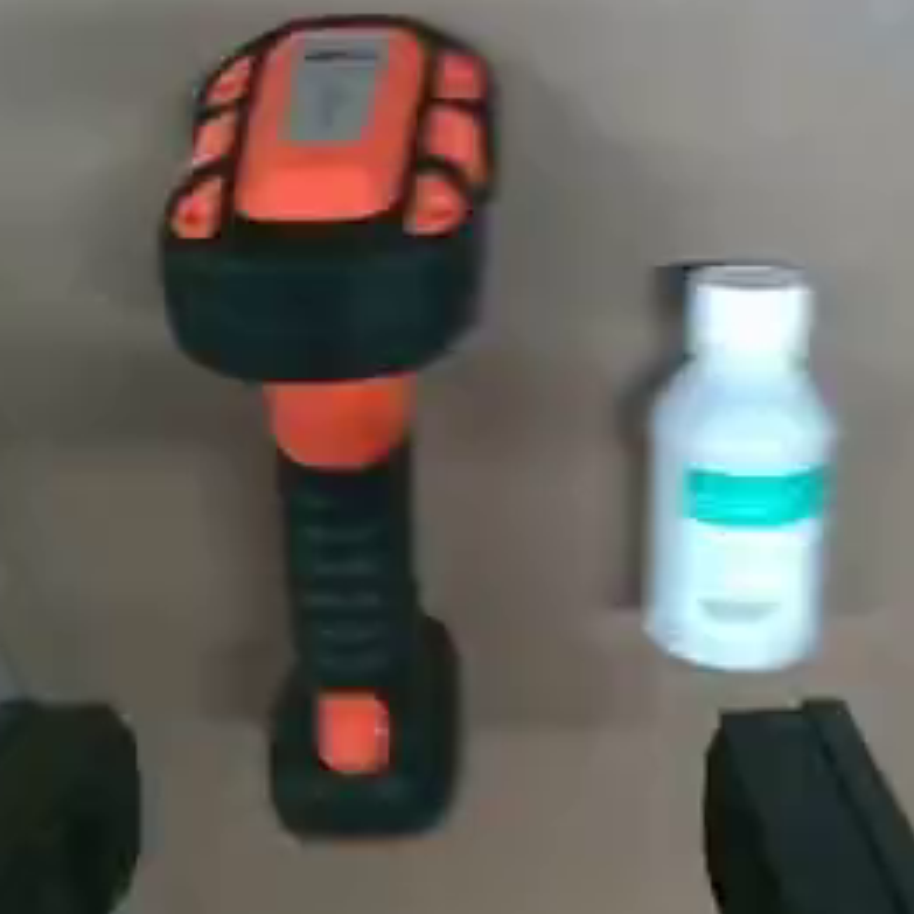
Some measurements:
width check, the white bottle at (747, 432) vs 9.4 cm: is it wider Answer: No
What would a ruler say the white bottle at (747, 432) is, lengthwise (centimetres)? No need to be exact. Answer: 10
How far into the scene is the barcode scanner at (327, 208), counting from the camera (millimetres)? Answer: 276
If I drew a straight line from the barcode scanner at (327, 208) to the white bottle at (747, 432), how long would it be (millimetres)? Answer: 121
